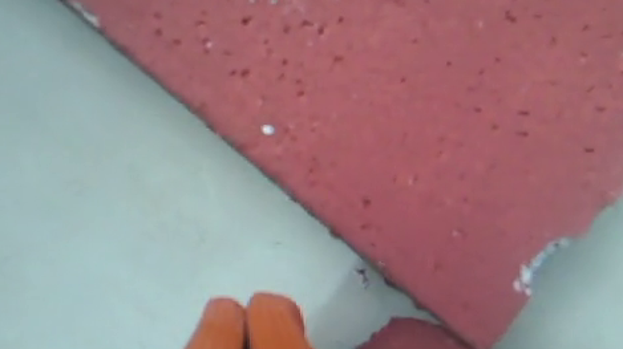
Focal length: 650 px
[INFO] end effector move to the propped dark-red paver at pixel <444, 60> (L/R, U/D, F/B) (mm): right by 42; up by 45; forward by 37
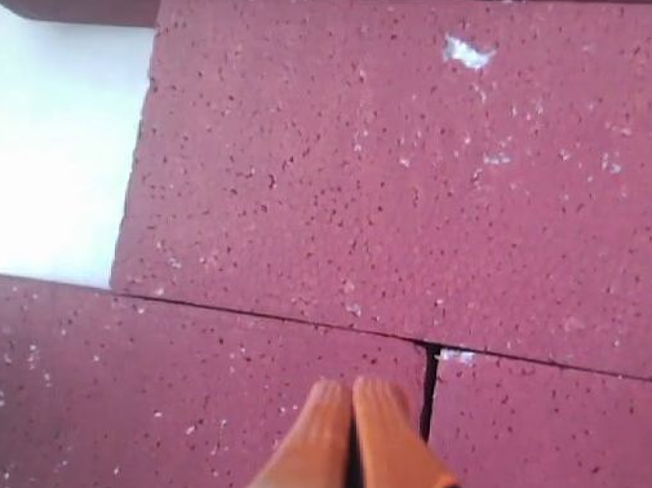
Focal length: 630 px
[INFO] end effector move to the propped dark-red paver at pixel <533, 181> (L/R, U/D, F/B) (mm): right by 60; up by 22; forward by 105
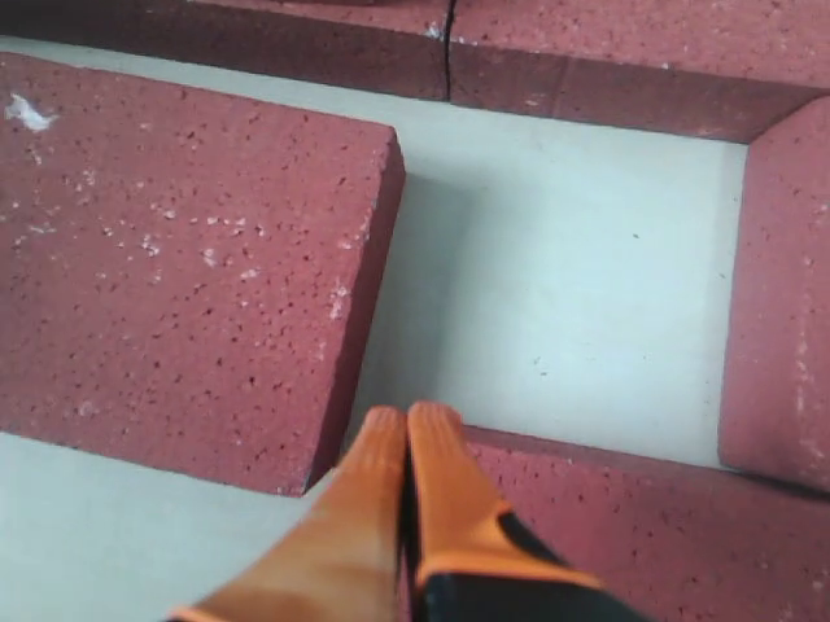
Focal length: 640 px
[INFO] end effector move to the brick at pixel <195, 236> (L/R, U/D, F/B) (mm): left by 66; up by 16; forward by 90
